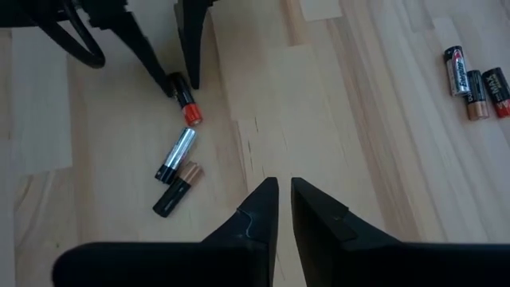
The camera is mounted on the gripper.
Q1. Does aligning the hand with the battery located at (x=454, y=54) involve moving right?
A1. Yes.

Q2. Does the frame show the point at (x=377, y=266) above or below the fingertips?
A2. Below.

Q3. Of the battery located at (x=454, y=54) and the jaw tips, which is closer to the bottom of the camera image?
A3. The jaw tips.

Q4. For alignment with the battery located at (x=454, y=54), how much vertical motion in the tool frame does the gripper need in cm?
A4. 5.0 up

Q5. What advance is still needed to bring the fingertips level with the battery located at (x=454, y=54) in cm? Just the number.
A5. 17.3

